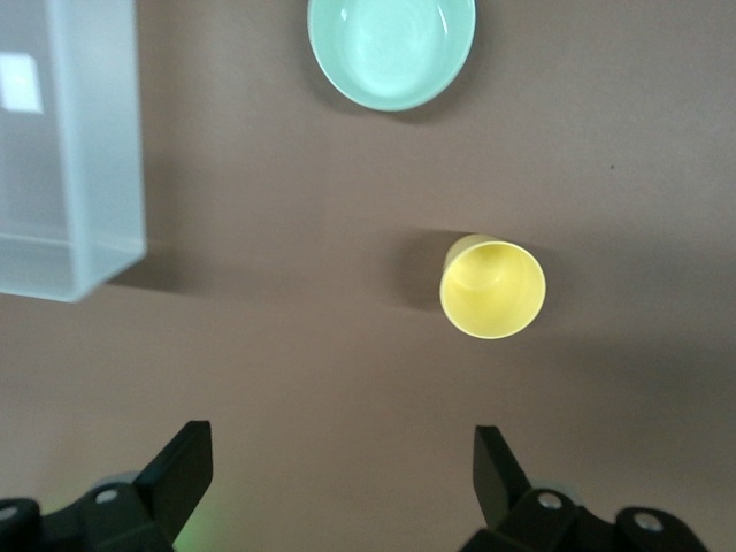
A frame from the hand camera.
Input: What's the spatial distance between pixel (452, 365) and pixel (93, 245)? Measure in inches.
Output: 13.1 in
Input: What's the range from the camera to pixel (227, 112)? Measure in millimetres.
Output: 387 mm
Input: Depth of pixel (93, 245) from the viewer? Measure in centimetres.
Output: 34.9 cm
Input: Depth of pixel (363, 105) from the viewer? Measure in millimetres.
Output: 347 mm
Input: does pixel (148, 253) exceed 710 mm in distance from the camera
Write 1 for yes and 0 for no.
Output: 0
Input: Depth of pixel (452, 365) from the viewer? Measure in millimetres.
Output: 440 mm
